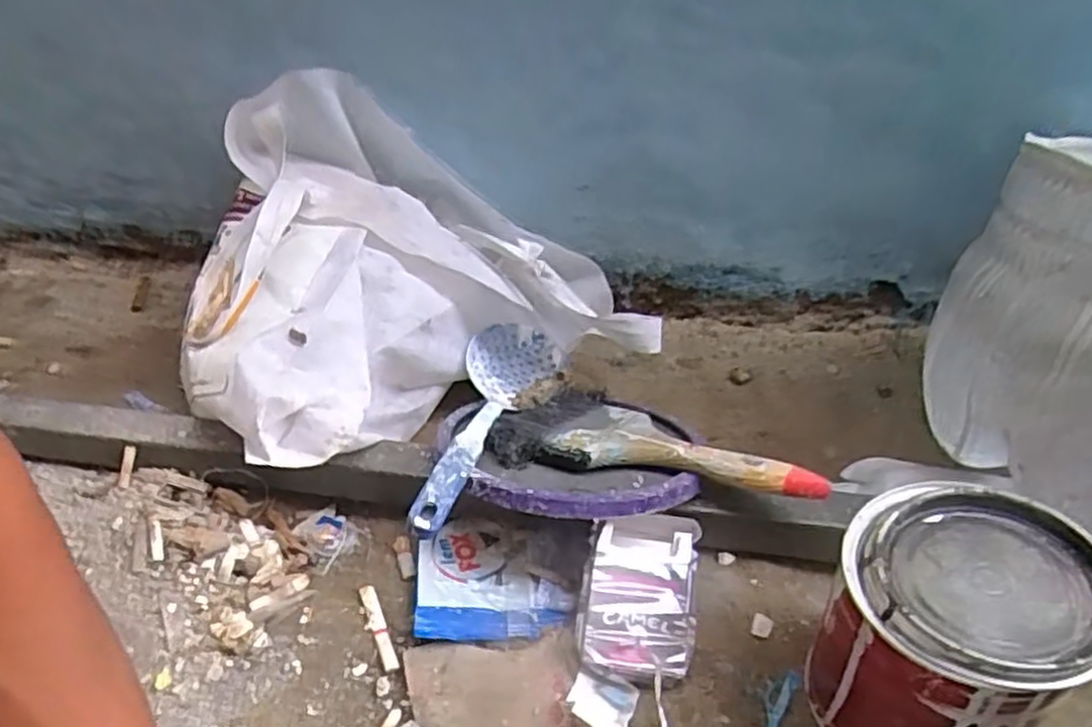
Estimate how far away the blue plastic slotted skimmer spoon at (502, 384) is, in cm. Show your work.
Edge pixels: (504, 324), (429, 537)
Actual span parallel to the image plane ≈ 15.8 cm
Span in the image = √((504 - 429)² + (537 - 324)²) = 226 px
Focal length ≈ 760 px
Depth = focal length × actual span / span in the image = 760 × 15.8 / 226 = 53.1 cm
